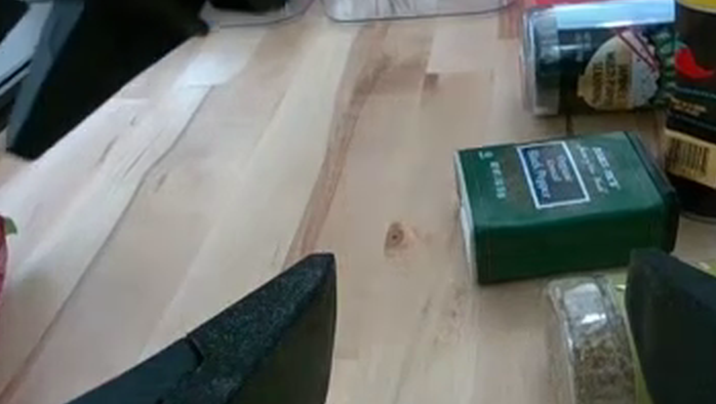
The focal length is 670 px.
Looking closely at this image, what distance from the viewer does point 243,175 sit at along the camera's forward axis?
0.362 metres

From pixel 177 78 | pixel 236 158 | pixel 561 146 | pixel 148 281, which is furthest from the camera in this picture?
pixel 177 78

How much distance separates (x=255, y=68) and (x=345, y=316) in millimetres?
247

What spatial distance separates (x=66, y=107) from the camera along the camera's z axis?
0.239m

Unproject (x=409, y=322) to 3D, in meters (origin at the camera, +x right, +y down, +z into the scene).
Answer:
(0.020, 0.047, 0.261)

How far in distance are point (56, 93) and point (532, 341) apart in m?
0.189

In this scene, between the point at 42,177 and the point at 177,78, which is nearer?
the point at 42,177

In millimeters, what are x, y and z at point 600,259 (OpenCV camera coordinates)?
(96, 23, 256)

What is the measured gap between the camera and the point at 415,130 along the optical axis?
0.369 m

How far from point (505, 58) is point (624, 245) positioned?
0.651 ft

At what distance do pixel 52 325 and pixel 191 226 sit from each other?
7.3 centimetres

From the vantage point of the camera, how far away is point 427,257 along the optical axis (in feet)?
0.945

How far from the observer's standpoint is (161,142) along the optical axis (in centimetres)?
40.5

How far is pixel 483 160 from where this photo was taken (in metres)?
0.281

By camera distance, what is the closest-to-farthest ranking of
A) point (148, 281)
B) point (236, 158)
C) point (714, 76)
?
1. point (714, 76)
2. point (148, 281)
3. point (236, 158)

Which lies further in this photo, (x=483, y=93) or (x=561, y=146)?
(x=483, y=93)

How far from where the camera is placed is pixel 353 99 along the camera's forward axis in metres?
0.408

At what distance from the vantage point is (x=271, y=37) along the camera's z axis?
0.501 meters

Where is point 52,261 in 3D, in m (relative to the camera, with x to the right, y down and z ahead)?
(-0.144, 0.028, 0.332)

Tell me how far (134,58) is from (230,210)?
107 millimetres

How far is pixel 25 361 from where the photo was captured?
283 mm

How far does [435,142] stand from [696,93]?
14.4cm
